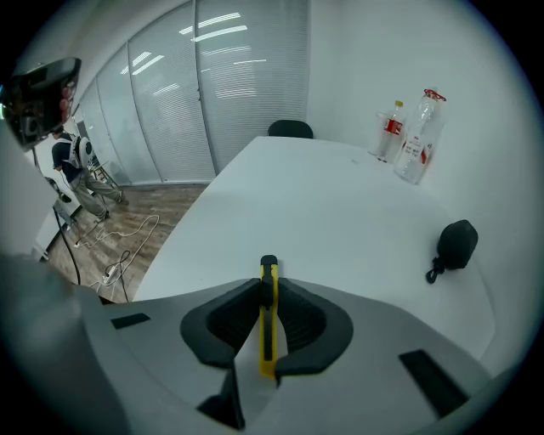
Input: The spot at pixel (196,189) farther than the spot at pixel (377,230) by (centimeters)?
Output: 150.0 cm
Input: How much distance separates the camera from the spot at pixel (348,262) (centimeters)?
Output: 14.4 cm
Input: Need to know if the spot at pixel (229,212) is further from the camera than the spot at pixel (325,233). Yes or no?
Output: yes
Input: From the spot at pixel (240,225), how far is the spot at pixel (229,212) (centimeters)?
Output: 3.7 cm
